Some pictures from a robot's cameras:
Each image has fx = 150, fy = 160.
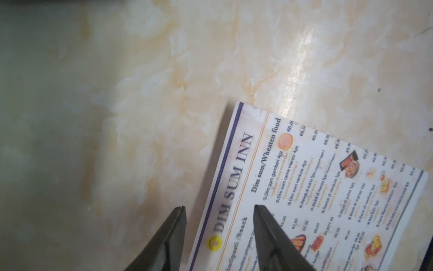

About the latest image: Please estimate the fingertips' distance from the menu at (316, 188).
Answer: 96 mm
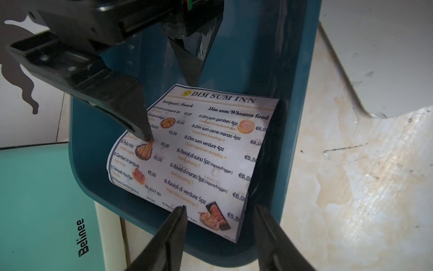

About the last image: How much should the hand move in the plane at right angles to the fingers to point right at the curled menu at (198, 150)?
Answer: 16 mm left, then 17 mm up
